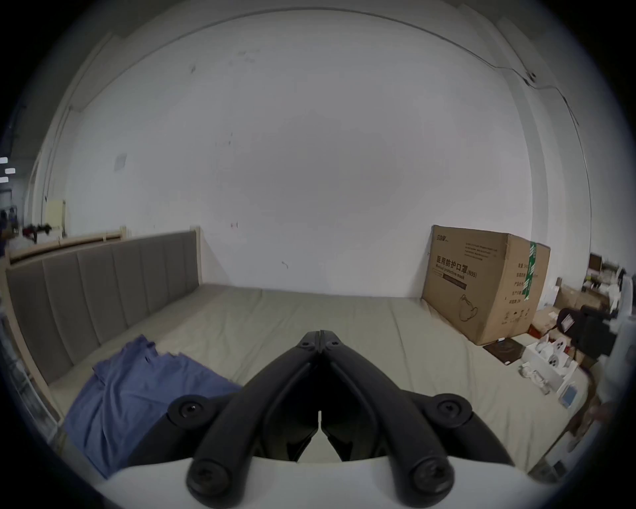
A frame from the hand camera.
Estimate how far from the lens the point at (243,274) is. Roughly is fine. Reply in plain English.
The camera is separated from the point at (243,274) by 113 cm.

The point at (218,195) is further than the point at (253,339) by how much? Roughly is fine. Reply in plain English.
Along the optical axis, the point at (218,195) lies beyond the point at (253,339) by 43 cm.

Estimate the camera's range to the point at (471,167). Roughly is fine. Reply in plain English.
The z-distance from the camera to the point at (471,167) is 100 cm.

